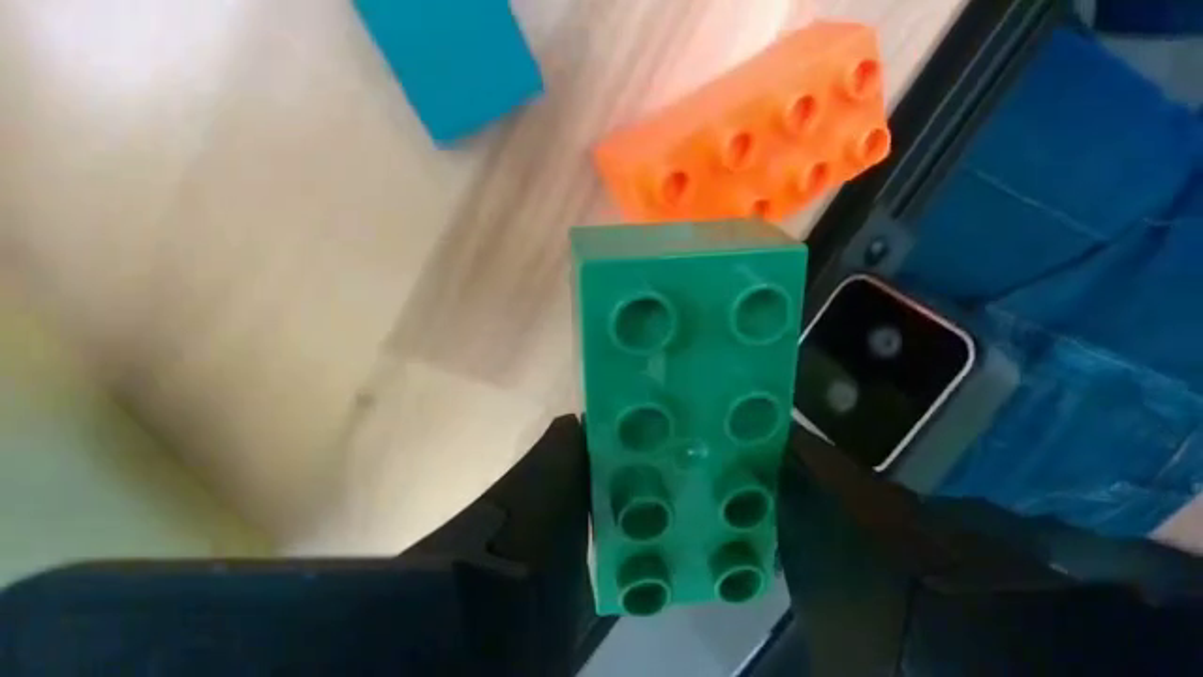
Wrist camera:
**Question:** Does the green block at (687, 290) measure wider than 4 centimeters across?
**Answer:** No

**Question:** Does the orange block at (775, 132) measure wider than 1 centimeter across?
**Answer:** Yes

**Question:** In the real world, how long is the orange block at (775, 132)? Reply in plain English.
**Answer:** Judging from the image, the orange block at (775, 132) is about 6.5 centimeters long.

